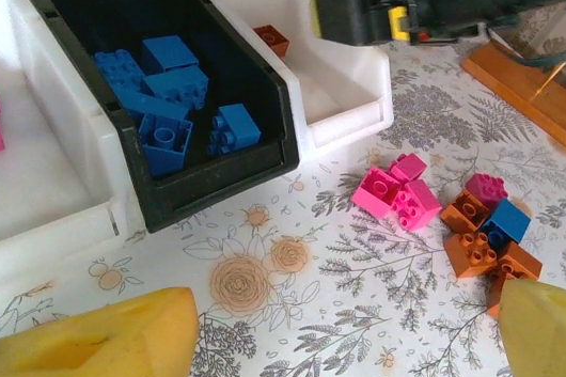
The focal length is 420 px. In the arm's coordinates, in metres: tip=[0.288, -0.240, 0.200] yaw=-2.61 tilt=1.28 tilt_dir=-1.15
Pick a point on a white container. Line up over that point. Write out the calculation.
White container: at (64, 191)
Where the gripper would land: below the picture
Gap right in the picture ≈ -0.133 m
Gap up in the picture ≈ 0.136 m
Picture right, in the arm's axes = (cos(yaw), sin(yaw)) = (cos(-2.61), sin(-2.61)) = (-0.862, -0.507)
Picture up, in the arm's axes = (-sin(yaw), cos(yaw)) = (0.507, -0.862)
Move = gap right × picture right + gap up × picture up = -0.133 × (-0.862, -0.507) + 0.136 × (0.507, -0.862) = (0.184, -0.050) m
Target = tip + move = (0.288, -0.240) + (0.184, -0.050) = (0.472, -0.290) m
Length of the move = √(0.184² + (-0.050)²) = 0.191 m
Already lined up (within 0.02 m)? 0.191 ≥ 0.02, so no
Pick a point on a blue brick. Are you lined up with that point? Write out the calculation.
Blue brick: at (167, 52)
Where the gripper would land: below the picture
Gap right in the picture ≈ -0.107 m
Gap up in the picture ≈ 0.264 m
Picture right, in the arm's axes = (cos(yaw), sin(yaw)) = (cos(-2.61), sin(-2.61)) = (-0.862, -0.507)
Picture up, in the arm's axes = (-sin(yaw), cos(yaw)) = (0.507, -0.862)
Move = gap right × picture right + gap up × picture up = -0.107 × (-0.862, -0.507) + 0.264 × (0.507, -0.862) = (0.226, -0.173) m
Target = tip + move = (0.288, -0.240) + (0.226, -0.173) = (0.514, -0.413) m
Length of the move = √(0.226² + (-0.173)²) = 0.285 m
Lined up (within 0.02 m)? 0.285 ≥ 0.02, so no
